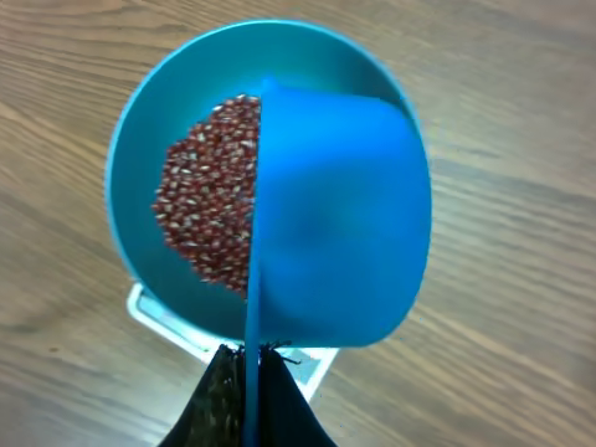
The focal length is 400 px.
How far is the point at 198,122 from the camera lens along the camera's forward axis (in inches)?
9.94

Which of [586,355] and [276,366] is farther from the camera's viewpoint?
[586,355]

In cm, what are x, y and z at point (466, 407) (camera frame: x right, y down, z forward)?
(11.6, 12.8, 29.1)

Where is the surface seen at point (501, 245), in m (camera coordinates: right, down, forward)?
(0.139, 0.015, 0.292)

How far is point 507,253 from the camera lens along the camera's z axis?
0.292 metres

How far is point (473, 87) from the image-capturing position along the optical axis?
0.973ft

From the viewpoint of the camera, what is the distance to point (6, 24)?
33.0cm

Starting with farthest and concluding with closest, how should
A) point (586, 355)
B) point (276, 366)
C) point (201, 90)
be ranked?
point (586, 355) > point (201, 90) > point (276, 366)

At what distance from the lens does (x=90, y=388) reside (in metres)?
0.315

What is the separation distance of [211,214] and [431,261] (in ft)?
0.519

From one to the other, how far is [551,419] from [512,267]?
0.103 meters

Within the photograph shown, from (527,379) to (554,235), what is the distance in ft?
0.326

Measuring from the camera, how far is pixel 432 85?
0.299m

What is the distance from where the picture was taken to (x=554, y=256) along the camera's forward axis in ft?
0.949

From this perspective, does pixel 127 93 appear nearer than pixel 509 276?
No

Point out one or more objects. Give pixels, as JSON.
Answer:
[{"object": "matt blue plastic scoop", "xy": [342, 224]}]

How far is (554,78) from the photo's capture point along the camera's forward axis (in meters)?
0.293

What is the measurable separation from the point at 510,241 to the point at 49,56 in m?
0.395
